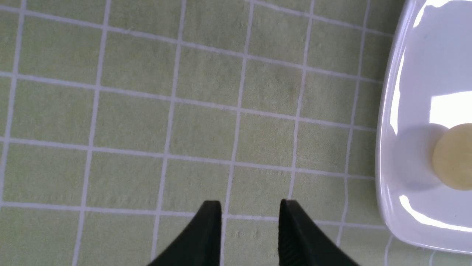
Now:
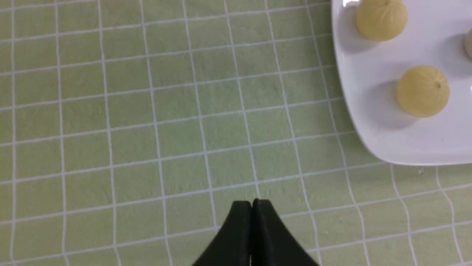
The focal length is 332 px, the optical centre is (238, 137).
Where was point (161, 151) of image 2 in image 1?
[96, 135]
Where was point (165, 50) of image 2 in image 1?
out of view
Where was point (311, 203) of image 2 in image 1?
hidden
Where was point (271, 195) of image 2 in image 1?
[239, 238]
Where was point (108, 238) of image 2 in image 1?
out of view
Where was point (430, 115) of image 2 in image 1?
[463, 190]
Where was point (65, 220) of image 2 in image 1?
out of view
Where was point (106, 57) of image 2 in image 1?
out of view
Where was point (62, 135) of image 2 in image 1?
out of view
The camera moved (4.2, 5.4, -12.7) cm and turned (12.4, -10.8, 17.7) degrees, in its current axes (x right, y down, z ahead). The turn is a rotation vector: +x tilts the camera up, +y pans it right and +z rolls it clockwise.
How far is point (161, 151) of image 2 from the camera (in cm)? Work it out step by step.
Same point in image 1: (96, 135)
Lens distortion: small
Without the rotation = (96, 135) rotated by (-12.4, 10.8, -17.7) degrees = (178, 238)
Shift in y = 238 - 151 = 87 px
Pixels from centre = 238 - 137 = 101 px
Depth = (focal length × move down - pixels from centre × move ahead) / shift = (332 × 5.4 - 101 × (-12.7)) / 87 = (1792.8 - (-1282.7)) / 87 = 3075.5 / 87 = 35.4 cm
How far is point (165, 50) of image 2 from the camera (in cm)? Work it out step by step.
Same point in image 1: out of view, so can't triangulate
Depth by eye ≈ 38.0 cm
